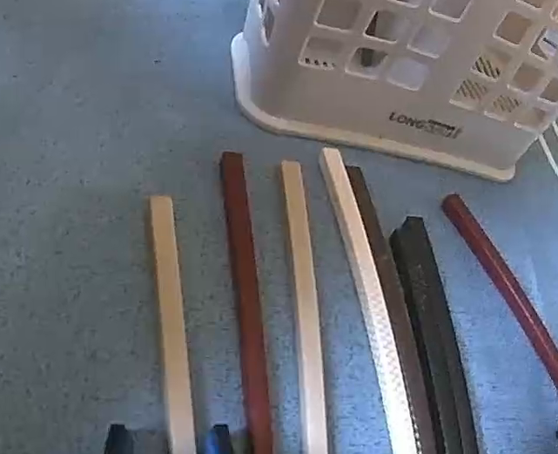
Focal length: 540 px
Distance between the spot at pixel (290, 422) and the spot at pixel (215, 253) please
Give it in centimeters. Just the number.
5.3
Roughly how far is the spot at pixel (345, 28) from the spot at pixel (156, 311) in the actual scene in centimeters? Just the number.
11.1
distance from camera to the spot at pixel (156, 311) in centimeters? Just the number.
13.7
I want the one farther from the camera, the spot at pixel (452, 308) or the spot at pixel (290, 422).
spot at pixel (452, 308)
